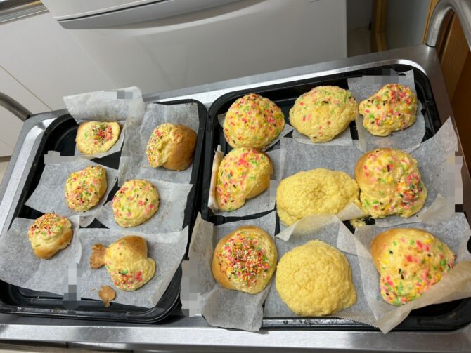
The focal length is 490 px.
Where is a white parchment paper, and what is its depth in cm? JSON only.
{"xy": [215, 293], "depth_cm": 60.7}
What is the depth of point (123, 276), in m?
0.649
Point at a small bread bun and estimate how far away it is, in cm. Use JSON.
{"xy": [409, 263], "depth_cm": 55.0}
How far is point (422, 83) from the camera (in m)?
0.653
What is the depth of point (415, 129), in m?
0.647
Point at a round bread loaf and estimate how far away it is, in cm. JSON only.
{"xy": [314, 194], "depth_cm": 62.9}
